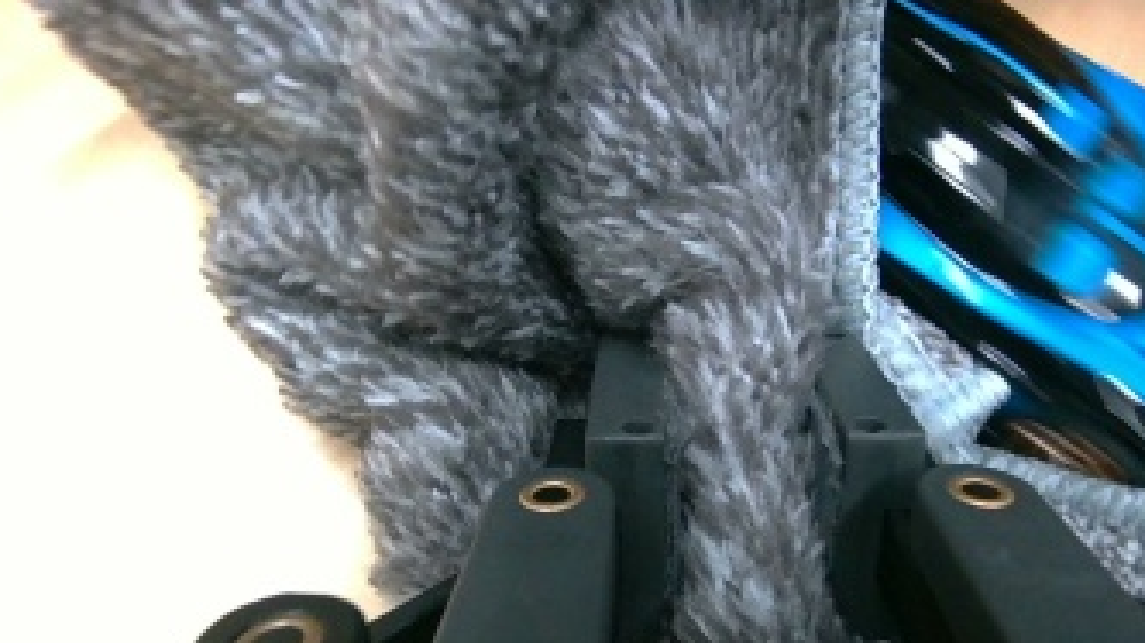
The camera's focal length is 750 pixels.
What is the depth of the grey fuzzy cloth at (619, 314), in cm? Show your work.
Physical size ≈ 8.4 cm
Endpoints: (363, 485), (875, 144)
Size in pixels = √((875 - 363)² + (485 - 144)²) = 615 px
Depth = focal length · physical size / size in pixels = 750 · 8.4 / 615 = 10.2 cm
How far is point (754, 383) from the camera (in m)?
0.09
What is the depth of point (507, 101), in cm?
9.2
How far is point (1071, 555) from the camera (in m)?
0.07
